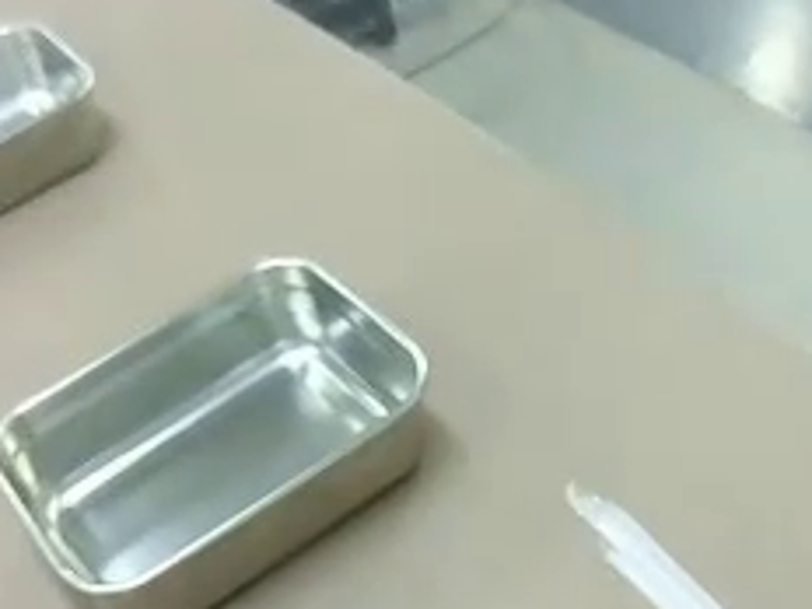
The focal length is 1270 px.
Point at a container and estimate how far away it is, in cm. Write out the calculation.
Position in the image: (211, 446)
Edge pixels: (44, 551), (401, 337)
Apparent size = sqrt((401 - 44)^2 + (551 - 337)^2) = 416 px
Physical size: about 19.5 cm
Depth = focal length * physical size / apparent size = 1270 * 19.5 / 416 = 59.5 cm
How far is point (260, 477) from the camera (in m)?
0.60
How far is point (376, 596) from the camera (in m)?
0.54
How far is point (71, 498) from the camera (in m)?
0.60
